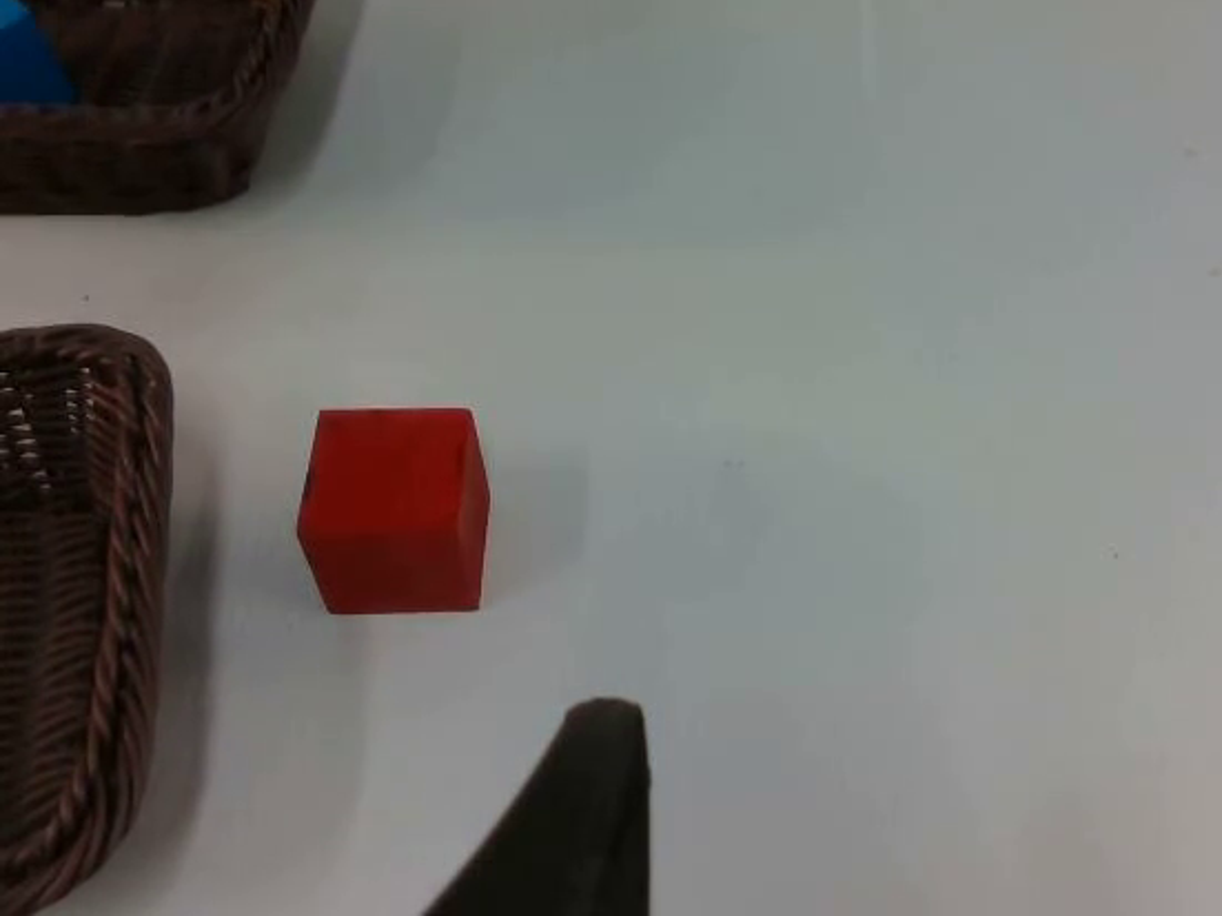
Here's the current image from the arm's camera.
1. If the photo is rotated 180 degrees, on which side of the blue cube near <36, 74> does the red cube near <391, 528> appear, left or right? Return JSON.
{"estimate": "left"}
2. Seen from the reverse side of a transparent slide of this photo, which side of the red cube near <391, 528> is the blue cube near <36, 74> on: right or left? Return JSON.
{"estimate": "right"}
